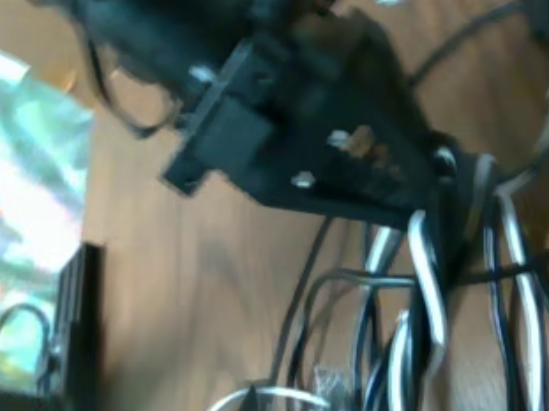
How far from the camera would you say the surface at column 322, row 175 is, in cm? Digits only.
20.7
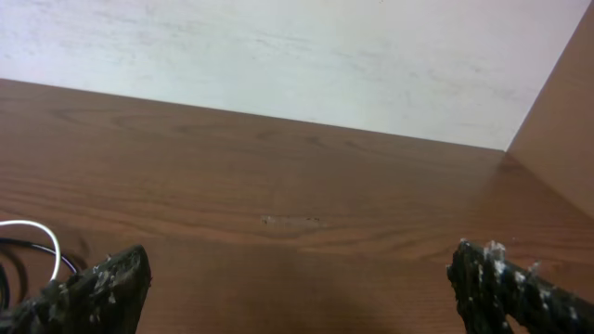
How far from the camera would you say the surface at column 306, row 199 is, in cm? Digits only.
39.9
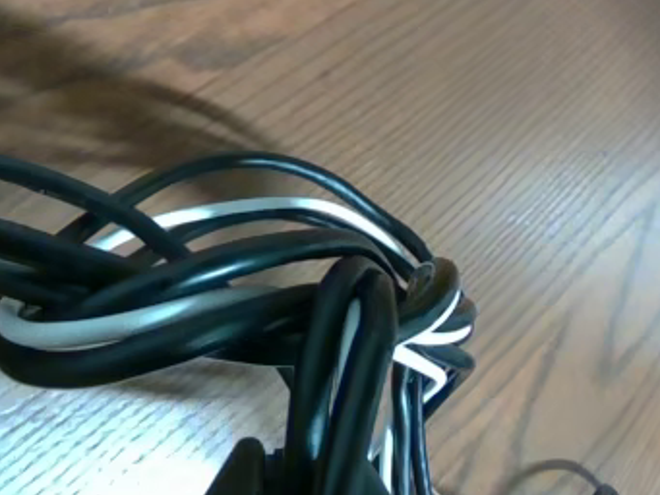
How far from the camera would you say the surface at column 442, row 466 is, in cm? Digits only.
25.4
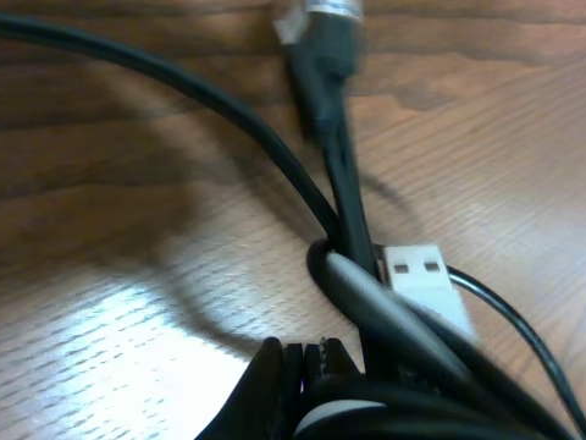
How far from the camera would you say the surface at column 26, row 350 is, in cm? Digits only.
10.0
